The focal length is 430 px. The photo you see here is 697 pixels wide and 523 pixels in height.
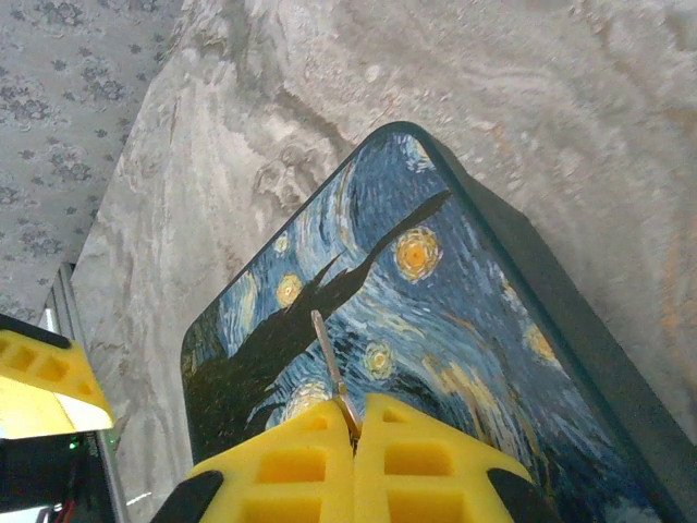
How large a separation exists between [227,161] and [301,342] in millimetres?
242

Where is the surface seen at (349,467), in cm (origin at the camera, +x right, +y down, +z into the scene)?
(0.0, 3.1, 6.4)

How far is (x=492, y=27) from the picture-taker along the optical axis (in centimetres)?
18.8

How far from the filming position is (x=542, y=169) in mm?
161

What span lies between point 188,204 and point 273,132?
114 millimetres

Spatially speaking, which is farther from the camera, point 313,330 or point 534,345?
point 313,330

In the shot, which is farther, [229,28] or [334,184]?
[229,28]

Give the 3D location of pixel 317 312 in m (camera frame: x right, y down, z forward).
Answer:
(-0.009, 0.015, 0.123)

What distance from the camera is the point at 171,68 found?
455 millimetres

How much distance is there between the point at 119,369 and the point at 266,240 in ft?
0.751

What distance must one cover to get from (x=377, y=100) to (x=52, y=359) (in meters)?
0.198

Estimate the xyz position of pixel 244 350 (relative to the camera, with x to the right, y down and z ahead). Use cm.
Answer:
(-3.5, 3.0, 14.3)

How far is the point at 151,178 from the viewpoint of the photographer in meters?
0.428

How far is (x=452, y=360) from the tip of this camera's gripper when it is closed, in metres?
0.026

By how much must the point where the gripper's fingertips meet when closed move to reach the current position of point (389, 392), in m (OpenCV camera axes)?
(0.009, -0.003, 0.012)

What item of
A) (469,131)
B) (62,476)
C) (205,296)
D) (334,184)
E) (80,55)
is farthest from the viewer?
(80,55)

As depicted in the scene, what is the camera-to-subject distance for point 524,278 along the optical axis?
0.091m

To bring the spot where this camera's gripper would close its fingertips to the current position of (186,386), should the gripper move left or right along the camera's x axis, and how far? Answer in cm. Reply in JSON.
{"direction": "left", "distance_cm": 6.3}

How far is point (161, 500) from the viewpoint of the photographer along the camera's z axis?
297 millimetres

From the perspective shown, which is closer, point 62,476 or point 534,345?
point 534,345

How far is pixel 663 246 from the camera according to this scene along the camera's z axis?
13.0cm

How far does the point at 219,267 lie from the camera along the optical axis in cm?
30.6

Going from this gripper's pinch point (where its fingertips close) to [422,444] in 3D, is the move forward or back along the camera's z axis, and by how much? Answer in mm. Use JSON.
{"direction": "back", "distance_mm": 22}

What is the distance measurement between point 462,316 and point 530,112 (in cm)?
11.2

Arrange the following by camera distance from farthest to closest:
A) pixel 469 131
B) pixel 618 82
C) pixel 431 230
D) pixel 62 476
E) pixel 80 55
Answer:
pixel 80 55
pixel 62 476
pixel 469 131
pixel 618 82
pixel 431 230

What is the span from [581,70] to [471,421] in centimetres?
14.0

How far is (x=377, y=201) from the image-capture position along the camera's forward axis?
117 millimetres
